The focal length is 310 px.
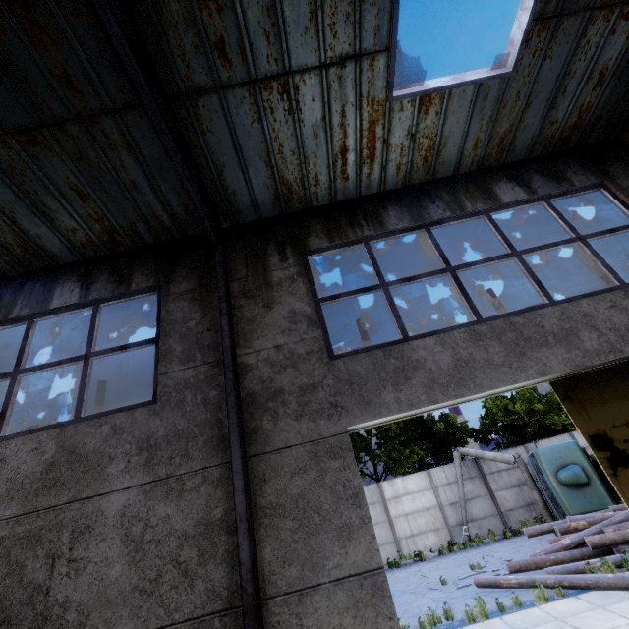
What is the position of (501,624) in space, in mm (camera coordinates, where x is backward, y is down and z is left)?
(-7520, 7414, -4476)

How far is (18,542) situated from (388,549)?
58.9ft

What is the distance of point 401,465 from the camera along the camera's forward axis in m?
21.6

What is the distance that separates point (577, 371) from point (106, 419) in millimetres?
6248

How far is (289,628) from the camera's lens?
3.00 metres

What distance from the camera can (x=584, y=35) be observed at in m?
4.65

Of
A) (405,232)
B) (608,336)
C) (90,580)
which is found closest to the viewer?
(90,580)

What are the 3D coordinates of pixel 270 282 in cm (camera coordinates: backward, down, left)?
(-512, -52, 71)

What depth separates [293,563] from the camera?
325 cm

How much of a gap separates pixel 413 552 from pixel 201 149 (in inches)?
773

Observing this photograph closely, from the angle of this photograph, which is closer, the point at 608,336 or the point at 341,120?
the point at 608,336

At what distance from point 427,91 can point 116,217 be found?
5372mm

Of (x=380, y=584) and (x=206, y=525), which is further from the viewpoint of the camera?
(x=206, y=525)

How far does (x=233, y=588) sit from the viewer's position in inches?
126

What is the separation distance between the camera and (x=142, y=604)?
3189mm

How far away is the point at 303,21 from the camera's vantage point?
153 inches

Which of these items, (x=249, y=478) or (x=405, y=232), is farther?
(x=405, y=232)

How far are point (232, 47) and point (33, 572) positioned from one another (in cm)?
648

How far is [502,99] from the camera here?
16.8 feet

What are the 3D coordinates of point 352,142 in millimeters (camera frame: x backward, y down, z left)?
(-5168, -2818, -622)

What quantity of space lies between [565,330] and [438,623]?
29.5 feet

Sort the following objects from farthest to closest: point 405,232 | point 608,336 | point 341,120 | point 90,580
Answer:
point 405,232, point 341,120, point 608,336, point 90,580

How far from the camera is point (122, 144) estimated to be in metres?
4.51
